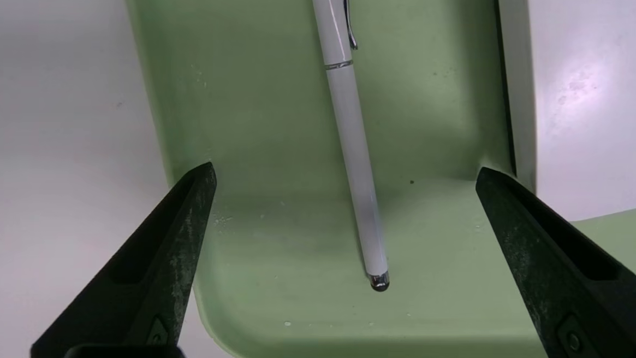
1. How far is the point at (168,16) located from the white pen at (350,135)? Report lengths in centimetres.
approx. 7.3 cm
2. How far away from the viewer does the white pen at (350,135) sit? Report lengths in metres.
approx. 0.126 m
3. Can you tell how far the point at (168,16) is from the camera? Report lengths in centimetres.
approx. 11.8 cm
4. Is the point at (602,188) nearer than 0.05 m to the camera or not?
no
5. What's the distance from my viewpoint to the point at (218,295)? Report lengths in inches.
approx. 6.3 in
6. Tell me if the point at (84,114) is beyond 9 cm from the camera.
yes
